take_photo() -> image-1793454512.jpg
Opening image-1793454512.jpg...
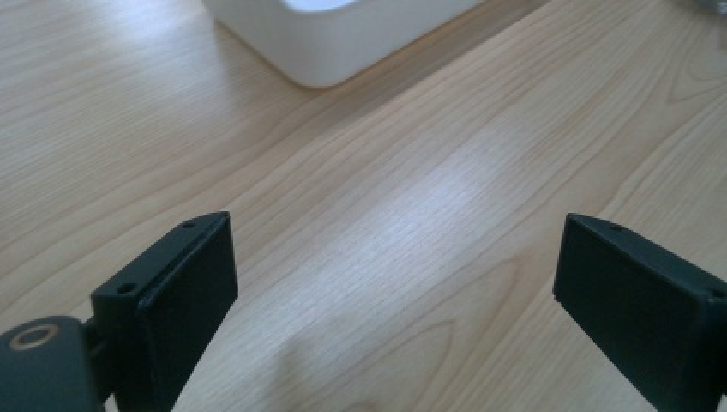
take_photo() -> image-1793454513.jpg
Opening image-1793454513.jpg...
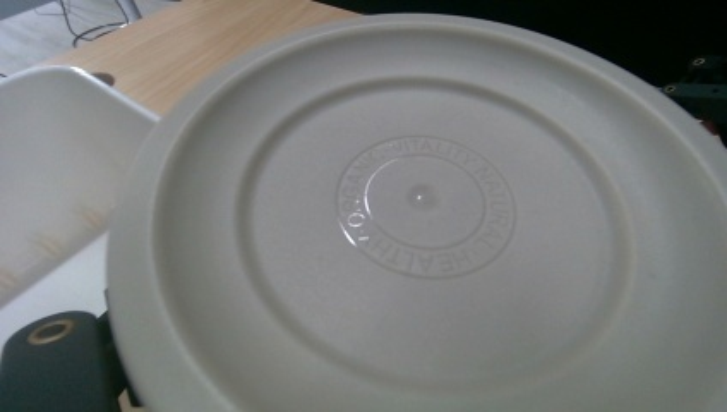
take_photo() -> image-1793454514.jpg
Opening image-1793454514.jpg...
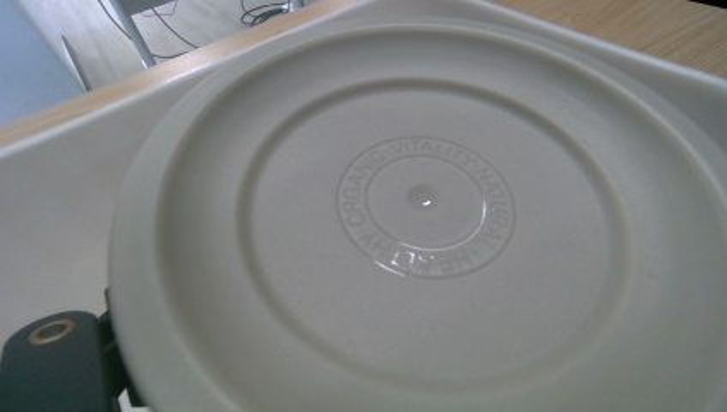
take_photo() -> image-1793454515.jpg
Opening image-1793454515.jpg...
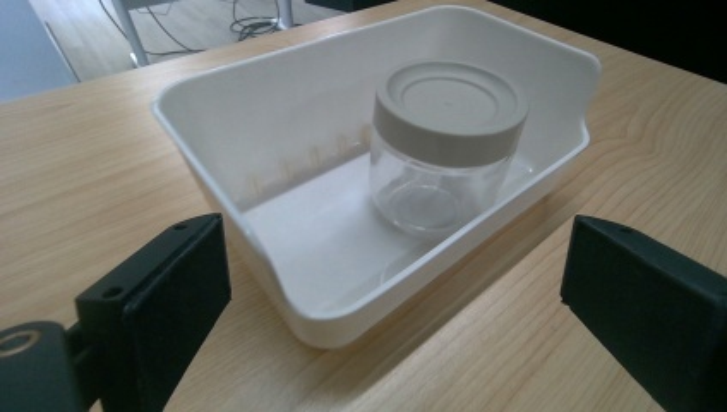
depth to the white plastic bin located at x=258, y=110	230 millimeters
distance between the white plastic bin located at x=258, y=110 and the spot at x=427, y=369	177 millimeters
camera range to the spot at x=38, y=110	340 millimeters
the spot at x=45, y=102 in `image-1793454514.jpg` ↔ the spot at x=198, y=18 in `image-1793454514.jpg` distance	909 millimeters
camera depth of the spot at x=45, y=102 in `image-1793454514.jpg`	1303 millimeters
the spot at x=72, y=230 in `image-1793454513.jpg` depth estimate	218 millimeters
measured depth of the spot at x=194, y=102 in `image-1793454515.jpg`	204 millimeters
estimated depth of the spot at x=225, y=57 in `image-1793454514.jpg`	327 millimeters
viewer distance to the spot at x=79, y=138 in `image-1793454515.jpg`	313 millimeters
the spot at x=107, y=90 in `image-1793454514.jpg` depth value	314 millimeters
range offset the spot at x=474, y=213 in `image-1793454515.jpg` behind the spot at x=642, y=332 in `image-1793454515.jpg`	139 millimeters
